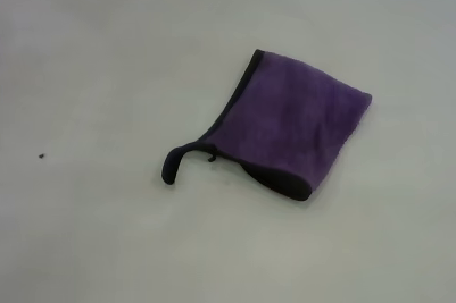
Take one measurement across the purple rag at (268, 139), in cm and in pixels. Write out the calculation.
True size ≈ 10.4 cm
Edges: (222, 111), (325, 174)
Apparent size = sqrt((325 - 222)^2 + (174 - 111)^2) = 121 px
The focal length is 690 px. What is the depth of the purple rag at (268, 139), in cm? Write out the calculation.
Distance from the camera = focal length * true size / apparent size = 690 * 10.4 / 121 = 59.3 cm
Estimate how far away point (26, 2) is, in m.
0.64
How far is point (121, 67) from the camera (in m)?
0.61
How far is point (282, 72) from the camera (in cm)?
60.1
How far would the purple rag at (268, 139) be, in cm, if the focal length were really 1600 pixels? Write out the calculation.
Distance from the camera = focal length * true size / apparent size = 1600 * 10.4 / 121 = 137.5 cm
